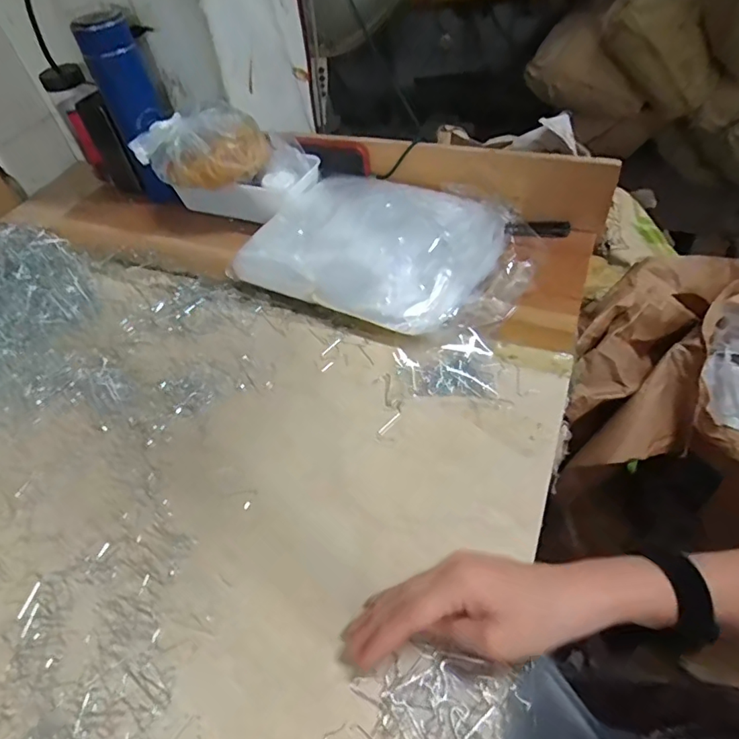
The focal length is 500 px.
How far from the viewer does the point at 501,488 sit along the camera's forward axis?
0.41 meters

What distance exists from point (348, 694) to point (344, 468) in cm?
16.6

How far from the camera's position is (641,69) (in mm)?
1278

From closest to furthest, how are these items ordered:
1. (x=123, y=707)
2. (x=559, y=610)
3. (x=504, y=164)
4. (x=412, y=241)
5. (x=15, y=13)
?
(x=559, y=610) → (x=123, y=707) → (x=412, y=241) → (x=504, y=164) → (x=15, y=13)

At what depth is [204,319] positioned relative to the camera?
1.837ft

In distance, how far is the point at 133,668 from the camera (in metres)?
0.34

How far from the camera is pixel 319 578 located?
0.37m

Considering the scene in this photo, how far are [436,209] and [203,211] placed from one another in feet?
1.08

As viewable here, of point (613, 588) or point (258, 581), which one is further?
point (258, 581)

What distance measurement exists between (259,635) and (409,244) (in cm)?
37.2

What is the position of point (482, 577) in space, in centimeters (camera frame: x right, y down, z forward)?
(6.7, 12.3, 29.9)

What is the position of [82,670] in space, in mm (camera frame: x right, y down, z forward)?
(-196, 205, 344)

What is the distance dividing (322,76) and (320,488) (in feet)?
3.43

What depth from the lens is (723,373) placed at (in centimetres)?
64.3

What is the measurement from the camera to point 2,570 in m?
0.40

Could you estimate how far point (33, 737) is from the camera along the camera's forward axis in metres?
0.32

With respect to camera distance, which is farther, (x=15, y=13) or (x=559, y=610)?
(x=15, y=13)

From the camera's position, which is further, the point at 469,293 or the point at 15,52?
the point at 15,52

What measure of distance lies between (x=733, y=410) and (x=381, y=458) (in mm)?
456

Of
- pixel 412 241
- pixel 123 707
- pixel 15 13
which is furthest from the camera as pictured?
pixel 15 13

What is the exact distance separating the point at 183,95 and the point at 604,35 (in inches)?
50.06

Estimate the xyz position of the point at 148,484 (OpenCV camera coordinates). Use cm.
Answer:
(-19.1, 9.9, 43.6)

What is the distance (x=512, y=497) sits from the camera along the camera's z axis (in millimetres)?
400
